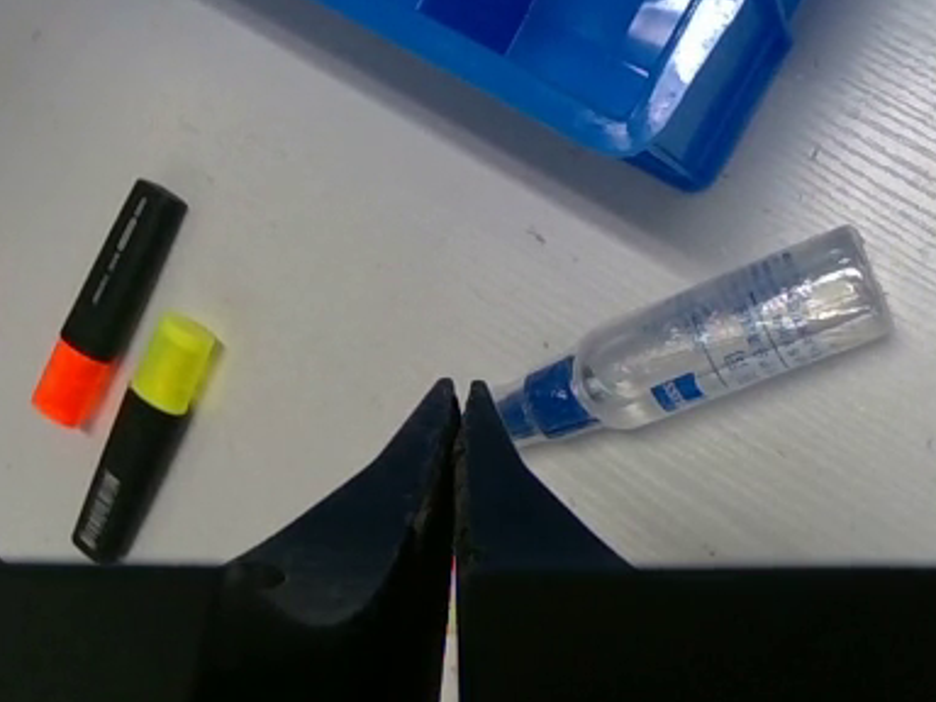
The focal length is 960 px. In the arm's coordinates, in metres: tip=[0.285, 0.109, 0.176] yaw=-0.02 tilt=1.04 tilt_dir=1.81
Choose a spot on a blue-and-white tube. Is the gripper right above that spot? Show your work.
Blue-and-white tube: at (720, 335)
Where the gripper would land: (672, 400)
Gap right in the picture ≈ 0.015 m
Gap up in the picture ≈ 0.018 m
Picture right, in the arm's axes = (cos(yaw), sin(yaw)) = (cos(-0.02), sin(-0.02)) = (1.000, -0.020)
Picture up, in the arm's axes = (-sin(yaw), cos(yaw)) = (0.020, 1.000)
Move = gap right × picture right + gap up × picture up = 0.015 × (1.000, -0.020) + 0.018 × (0.020, 1.000) = (0.015, 0.018) m
Target = tip + move = (0.285, 0.109) + (0.015, 0.018) = (0.300, 0.127) m
Length of the move = √(0.015² + 0.018²) = 0.023 m
Lined up (within 0.02 m)? 0.023 ≥ 0.02, so no
